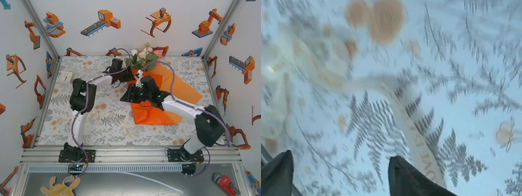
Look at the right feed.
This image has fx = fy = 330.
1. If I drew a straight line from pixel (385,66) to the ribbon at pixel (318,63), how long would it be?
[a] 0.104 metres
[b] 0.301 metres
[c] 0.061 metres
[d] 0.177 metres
[a] 0.104 metres
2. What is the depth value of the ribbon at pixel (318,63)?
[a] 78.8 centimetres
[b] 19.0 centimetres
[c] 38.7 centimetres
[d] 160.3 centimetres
[c] 38.7 centimetres
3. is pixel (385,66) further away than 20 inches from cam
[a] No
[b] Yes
[a] No
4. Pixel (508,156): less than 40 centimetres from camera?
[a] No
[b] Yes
[b] Yes
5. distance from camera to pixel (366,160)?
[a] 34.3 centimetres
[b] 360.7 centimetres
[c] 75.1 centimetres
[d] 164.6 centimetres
[a] 34.3 centimetres
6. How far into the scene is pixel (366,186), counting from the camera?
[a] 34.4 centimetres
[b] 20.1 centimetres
[a] 34.4 centimetres
